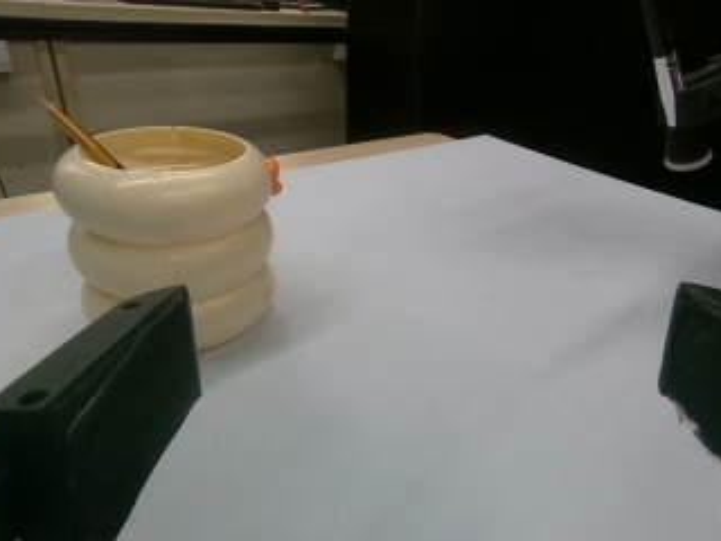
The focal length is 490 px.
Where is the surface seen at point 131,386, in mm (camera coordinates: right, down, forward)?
(-32, 16, 69)

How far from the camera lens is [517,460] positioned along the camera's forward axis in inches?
8.57

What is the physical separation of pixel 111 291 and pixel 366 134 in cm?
140.5

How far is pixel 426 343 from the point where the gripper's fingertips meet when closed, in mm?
178

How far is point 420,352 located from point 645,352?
0.142m

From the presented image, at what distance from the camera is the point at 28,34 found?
2.878 ft

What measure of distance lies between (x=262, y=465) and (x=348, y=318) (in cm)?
11.3

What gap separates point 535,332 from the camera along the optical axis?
30.3 centimetres

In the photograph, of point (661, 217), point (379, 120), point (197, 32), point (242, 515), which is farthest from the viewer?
point (379, 120)

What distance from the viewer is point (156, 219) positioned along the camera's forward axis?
21.6 cm

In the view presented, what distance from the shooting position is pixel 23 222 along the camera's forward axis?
0.374m

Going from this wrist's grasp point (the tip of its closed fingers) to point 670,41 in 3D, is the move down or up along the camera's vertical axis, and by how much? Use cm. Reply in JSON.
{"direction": "up", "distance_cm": 13.7}

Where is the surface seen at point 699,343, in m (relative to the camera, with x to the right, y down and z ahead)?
(0.053, 0.011, 0.074)

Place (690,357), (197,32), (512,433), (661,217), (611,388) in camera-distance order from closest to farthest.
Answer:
(690,357)
(512,433)
(611,388)
(661,217)
(197,32)

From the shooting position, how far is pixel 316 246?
0.378 metres

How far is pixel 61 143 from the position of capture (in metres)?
1.318

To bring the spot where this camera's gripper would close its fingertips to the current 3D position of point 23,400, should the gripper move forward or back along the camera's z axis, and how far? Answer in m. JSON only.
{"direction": "back", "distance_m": 0.056}

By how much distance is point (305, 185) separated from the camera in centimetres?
48.5

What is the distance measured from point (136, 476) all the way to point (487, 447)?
7.29 inches

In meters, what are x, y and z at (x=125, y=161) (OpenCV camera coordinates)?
(-0.128, -0.060, 0.269)

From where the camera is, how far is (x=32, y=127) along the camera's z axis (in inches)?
49.51

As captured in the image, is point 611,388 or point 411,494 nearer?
point 411,494

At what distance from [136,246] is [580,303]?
0.282 meters

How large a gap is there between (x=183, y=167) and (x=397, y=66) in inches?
52.59

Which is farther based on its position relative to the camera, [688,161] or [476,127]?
[476,127]

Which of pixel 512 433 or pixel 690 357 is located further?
pixel 512 433

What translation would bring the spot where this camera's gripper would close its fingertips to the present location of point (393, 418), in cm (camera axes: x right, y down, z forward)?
(0.1, 6.5, 12.2)
